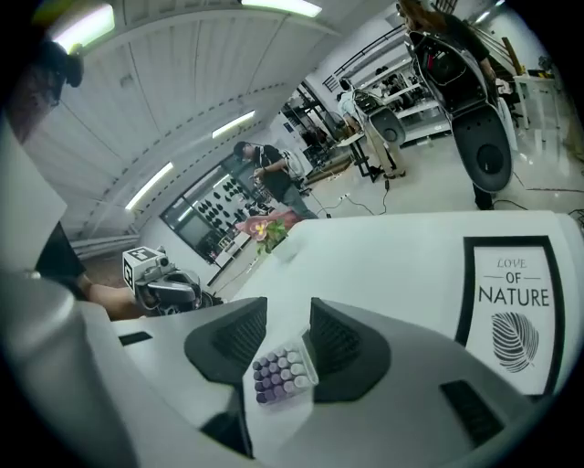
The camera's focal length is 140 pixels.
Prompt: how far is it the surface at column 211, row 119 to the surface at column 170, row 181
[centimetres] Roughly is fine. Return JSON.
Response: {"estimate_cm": 203}

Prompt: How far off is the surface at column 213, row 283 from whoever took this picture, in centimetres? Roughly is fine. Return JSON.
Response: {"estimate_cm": 369}

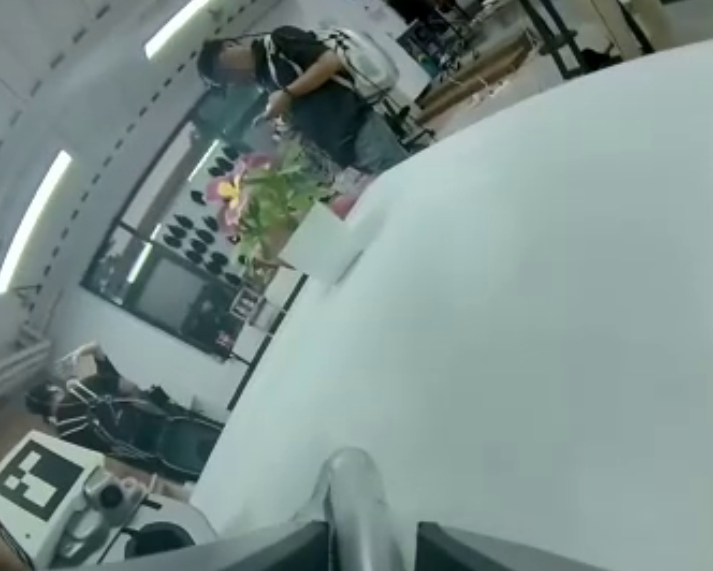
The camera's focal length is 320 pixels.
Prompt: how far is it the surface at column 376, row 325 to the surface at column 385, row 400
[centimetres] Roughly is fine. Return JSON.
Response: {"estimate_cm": 7}

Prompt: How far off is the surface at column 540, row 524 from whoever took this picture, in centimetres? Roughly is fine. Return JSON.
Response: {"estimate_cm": 7}

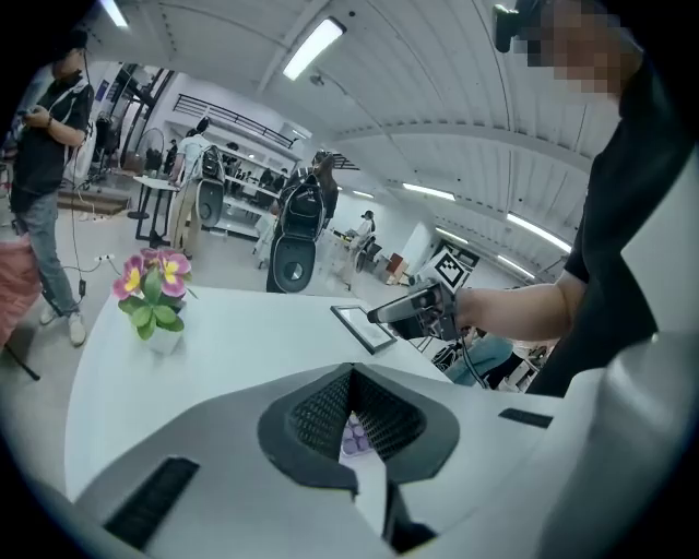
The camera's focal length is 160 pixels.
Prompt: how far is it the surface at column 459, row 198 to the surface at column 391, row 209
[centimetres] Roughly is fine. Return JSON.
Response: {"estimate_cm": 254}

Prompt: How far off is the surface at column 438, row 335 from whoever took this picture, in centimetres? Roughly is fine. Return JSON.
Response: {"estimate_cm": 27}

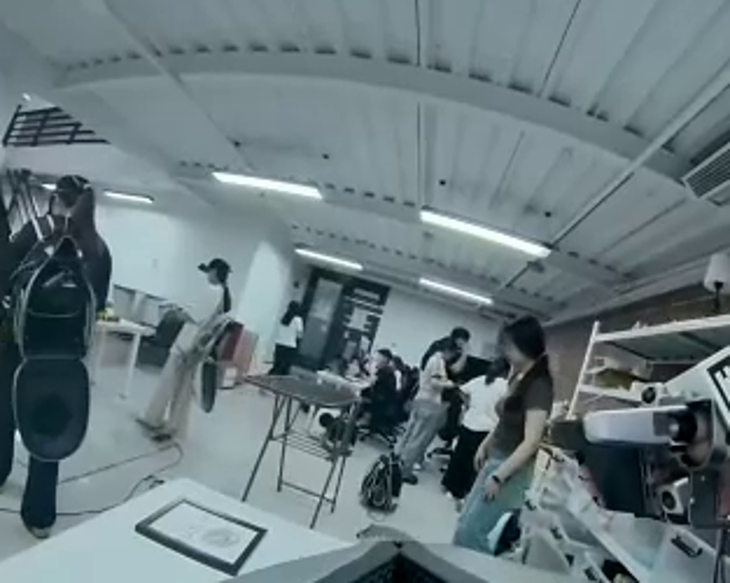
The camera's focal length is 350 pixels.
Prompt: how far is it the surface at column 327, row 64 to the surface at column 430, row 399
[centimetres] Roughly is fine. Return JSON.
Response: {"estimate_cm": 294}

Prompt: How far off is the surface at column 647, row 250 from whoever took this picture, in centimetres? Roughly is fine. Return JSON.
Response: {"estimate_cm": 301}

